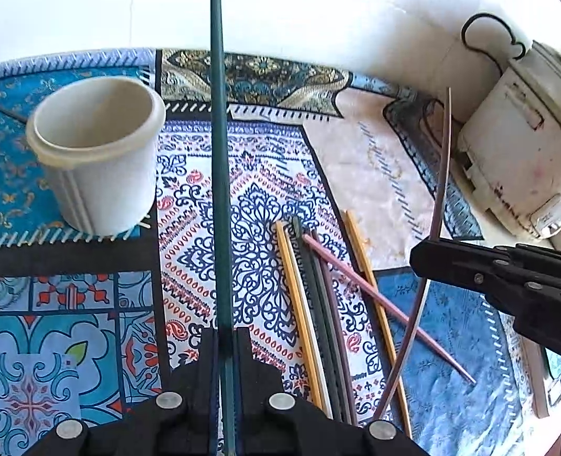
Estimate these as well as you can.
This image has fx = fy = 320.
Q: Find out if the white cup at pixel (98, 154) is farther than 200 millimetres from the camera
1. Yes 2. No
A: 2
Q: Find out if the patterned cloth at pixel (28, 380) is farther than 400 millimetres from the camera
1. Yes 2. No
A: 2
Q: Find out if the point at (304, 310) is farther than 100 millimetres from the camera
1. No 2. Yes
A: 2
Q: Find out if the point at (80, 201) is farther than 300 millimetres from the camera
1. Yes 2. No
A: 2
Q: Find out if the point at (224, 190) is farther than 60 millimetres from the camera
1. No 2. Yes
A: 2
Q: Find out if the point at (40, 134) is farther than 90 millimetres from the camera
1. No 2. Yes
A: 2
